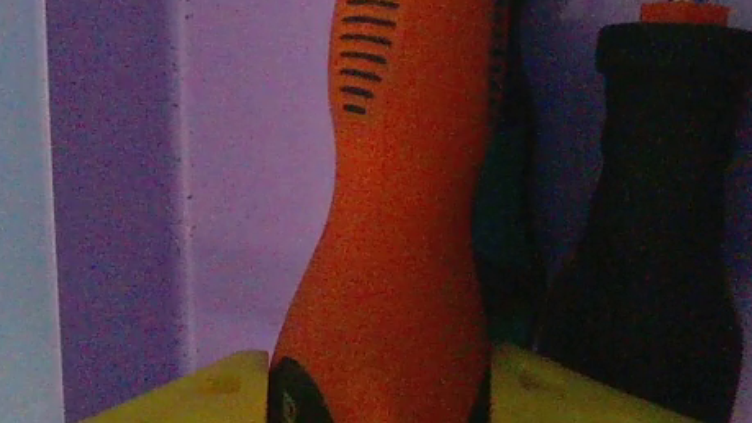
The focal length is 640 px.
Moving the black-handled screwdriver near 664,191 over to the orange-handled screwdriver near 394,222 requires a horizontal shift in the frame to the left.
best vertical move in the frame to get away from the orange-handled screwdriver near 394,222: down
